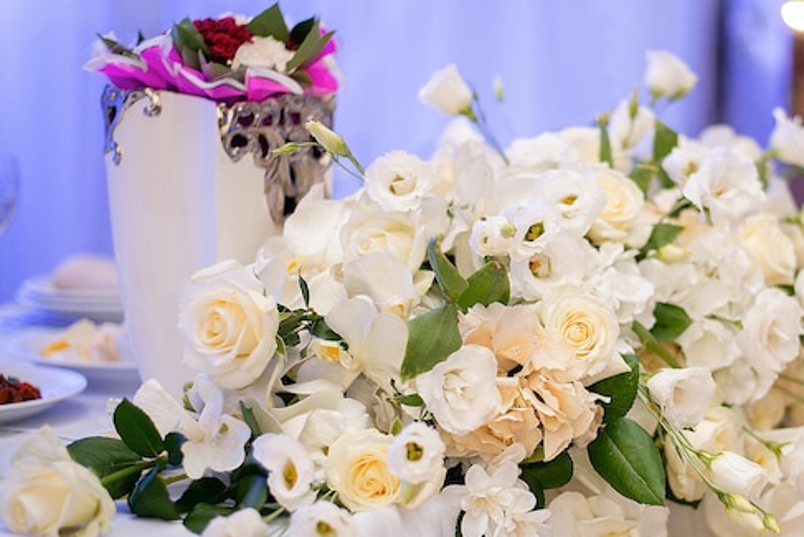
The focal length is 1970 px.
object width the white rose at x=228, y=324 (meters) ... 0.06
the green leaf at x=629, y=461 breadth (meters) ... 0.04
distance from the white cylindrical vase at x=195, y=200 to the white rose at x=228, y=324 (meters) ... 0.22
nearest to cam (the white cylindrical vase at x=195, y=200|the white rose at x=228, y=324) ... white rose
